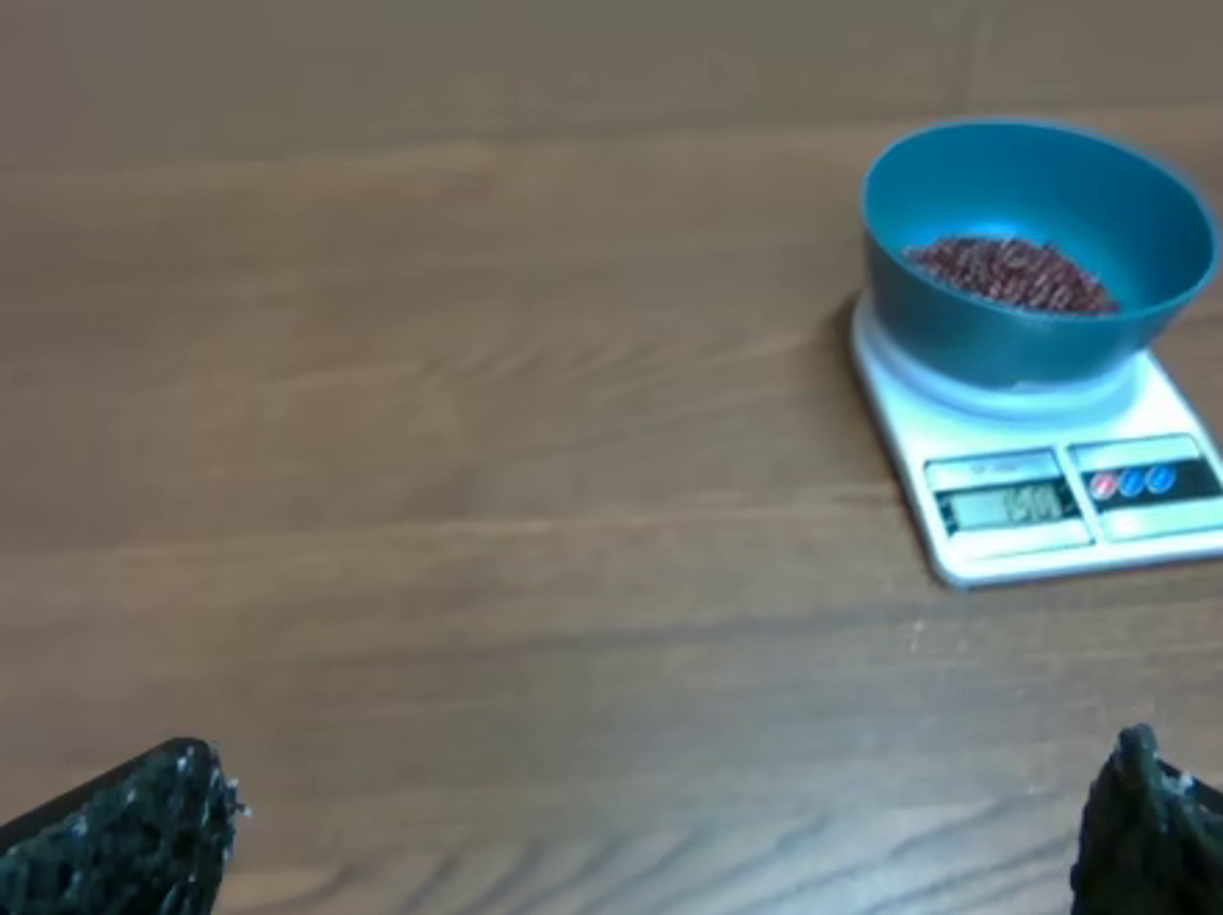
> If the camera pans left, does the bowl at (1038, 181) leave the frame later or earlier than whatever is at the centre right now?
earlier
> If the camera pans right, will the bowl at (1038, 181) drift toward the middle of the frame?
yes
